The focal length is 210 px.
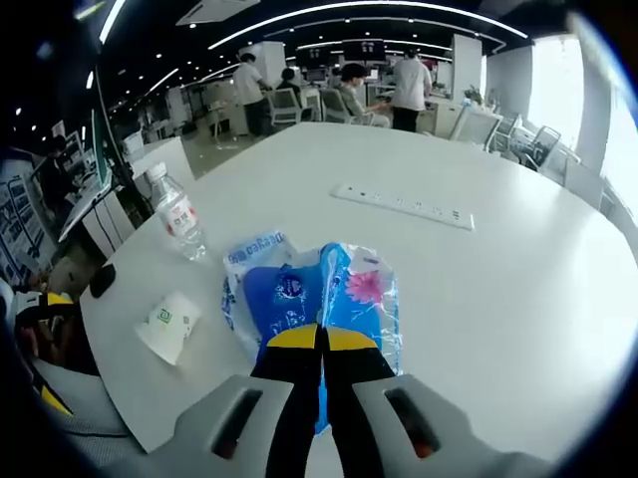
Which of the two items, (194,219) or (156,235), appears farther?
(156,235)

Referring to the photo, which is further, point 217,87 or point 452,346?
point 217,87

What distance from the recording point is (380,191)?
1.403ft

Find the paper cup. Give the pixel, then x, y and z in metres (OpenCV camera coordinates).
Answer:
(164, 327), at (-0.179, 0.105, 0.174)

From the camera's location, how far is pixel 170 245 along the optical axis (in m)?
0.355

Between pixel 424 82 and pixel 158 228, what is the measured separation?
265.9cm

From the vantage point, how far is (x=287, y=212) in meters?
0.396

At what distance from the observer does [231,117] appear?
3527 millimetres

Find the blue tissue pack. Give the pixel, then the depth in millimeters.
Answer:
(344, 319), 125 millimeters

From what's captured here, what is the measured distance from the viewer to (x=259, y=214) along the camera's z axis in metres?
0.399

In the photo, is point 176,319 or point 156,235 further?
point 156,235

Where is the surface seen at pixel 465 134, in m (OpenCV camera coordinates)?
(0.957, -0.674, 1.056)

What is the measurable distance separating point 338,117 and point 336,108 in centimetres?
10.4

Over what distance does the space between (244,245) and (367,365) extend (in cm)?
27.1

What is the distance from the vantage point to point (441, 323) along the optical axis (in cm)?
21.2

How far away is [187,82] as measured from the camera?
11.137 ft

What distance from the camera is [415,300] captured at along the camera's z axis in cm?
24.1

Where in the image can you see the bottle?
[176,212]

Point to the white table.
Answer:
[518,299]

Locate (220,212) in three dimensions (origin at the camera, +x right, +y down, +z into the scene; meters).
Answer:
(-0.220, -0.050, 0.420)

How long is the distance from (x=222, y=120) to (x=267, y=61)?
1661mm
